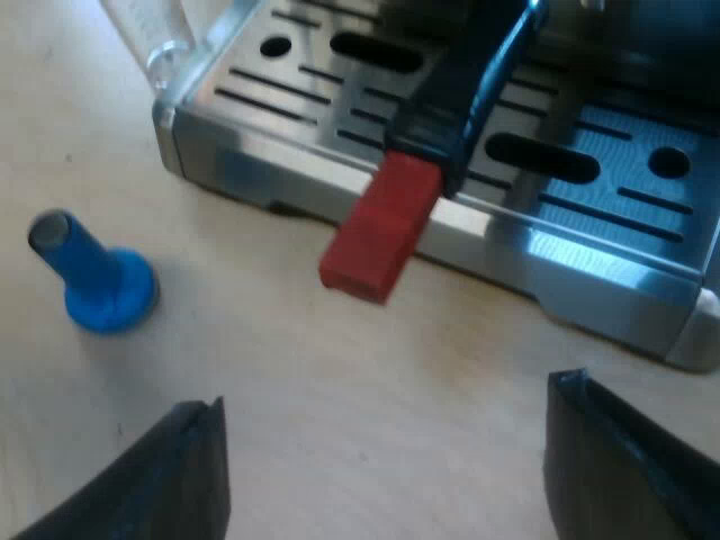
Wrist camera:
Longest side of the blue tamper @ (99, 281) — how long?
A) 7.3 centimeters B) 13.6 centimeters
A
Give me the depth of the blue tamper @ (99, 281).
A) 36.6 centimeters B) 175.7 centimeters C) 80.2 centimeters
A
